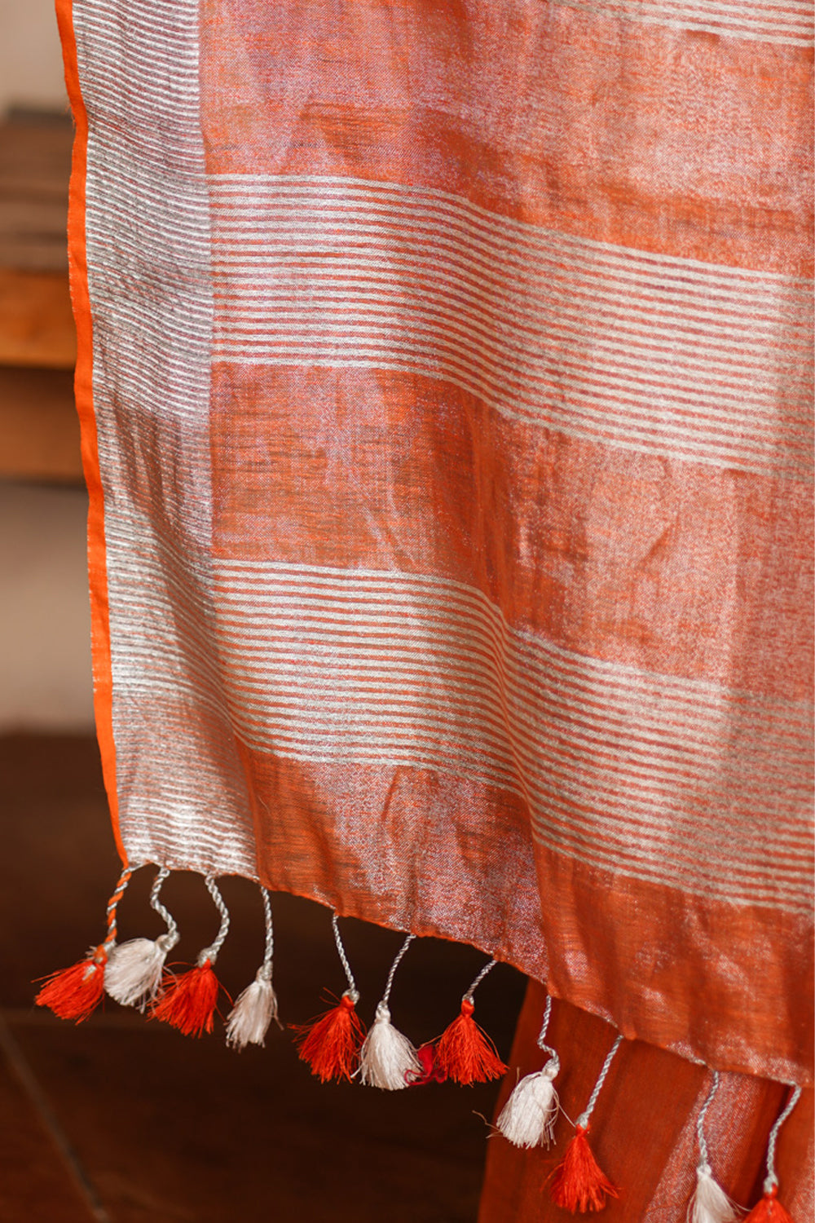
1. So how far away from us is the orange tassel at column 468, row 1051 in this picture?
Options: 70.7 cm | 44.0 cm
70.7 cm
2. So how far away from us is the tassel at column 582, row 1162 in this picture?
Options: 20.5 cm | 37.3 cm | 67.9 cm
67.9 cm
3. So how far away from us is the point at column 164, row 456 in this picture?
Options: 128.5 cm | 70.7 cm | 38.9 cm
70.7 cm
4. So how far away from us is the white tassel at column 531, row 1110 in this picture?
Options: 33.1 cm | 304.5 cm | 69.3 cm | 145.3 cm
69.3 cm
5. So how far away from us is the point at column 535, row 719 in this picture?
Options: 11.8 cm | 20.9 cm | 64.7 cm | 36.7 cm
64.7 cm
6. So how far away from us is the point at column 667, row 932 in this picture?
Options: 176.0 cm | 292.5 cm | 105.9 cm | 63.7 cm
63.7 cm
